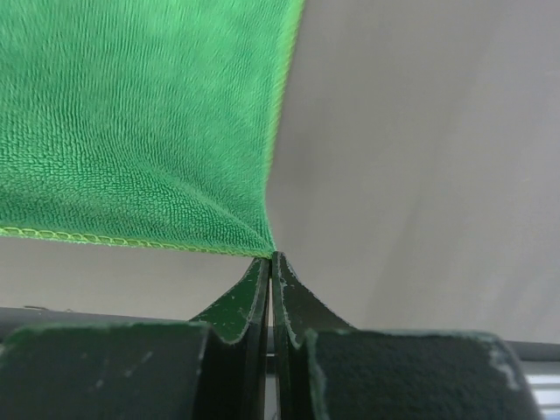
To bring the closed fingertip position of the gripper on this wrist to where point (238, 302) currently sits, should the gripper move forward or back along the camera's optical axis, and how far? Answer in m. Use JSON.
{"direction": "back", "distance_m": 0.060}

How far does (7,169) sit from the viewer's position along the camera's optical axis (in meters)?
0.126

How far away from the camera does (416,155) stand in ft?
0.634

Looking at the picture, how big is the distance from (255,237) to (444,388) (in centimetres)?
12.6

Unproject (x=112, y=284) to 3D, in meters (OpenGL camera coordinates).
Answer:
(-0.085, -0.037, -0.174)

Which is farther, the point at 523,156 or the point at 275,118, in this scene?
the point at 523,156

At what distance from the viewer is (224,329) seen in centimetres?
7.0

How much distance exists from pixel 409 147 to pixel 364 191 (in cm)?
3.5

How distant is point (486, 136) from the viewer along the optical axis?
202 mm

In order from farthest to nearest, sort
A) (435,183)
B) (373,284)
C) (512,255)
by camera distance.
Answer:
(512,255), (373,284), (435,183)

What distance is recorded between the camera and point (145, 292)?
0.594 ft

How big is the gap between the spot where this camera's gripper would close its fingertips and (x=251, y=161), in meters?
0.045

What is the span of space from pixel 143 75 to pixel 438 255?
0.677 feet

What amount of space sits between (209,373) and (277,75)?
13.9 cm

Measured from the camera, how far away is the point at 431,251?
0.229 metres

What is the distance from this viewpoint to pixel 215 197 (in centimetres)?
15.3

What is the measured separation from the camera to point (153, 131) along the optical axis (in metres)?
0.141

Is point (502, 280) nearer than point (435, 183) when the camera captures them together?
No

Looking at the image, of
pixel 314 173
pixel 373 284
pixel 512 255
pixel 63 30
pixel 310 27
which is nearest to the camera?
pixel 63 30

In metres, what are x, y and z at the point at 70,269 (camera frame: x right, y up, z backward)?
(-0.101, -0.027, -0.164)

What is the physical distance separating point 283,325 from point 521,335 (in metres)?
0.331

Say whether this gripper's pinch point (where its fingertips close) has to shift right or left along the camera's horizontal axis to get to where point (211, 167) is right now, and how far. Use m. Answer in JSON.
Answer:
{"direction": "left", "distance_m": 0.026}

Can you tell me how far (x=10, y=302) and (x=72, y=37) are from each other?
12.6 centimetres

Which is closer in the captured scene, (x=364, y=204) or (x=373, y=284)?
(x=364, y=204)

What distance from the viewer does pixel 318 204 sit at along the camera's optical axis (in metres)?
0.188

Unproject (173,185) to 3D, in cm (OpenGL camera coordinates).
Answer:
(-4.6, 1.2, -14.9)

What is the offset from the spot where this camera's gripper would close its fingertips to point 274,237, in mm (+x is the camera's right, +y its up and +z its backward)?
(1, 7, -40)
